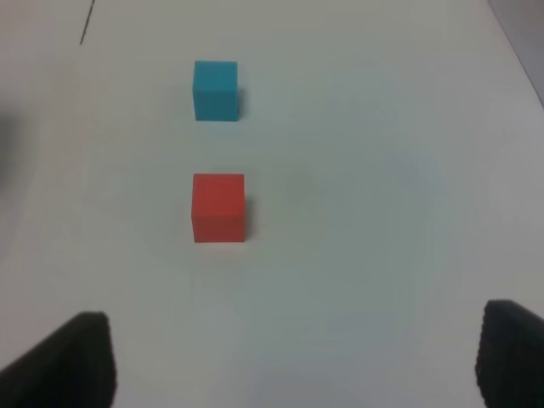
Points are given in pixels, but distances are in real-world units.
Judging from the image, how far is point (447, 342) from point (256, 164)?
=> around 8.6in
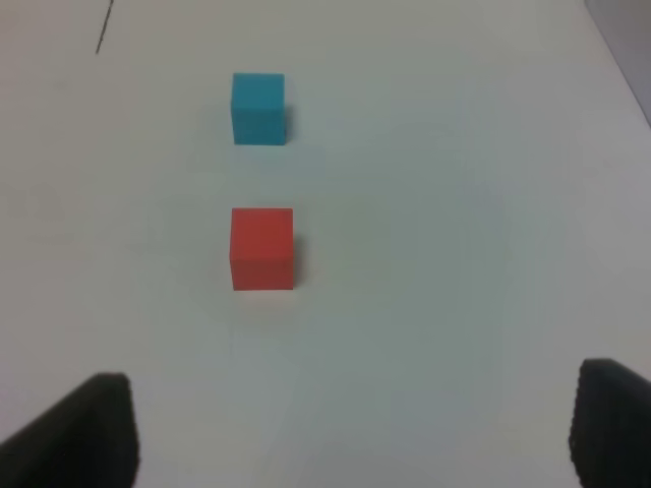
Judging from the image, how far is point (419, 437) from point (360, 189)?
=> around 7.8in
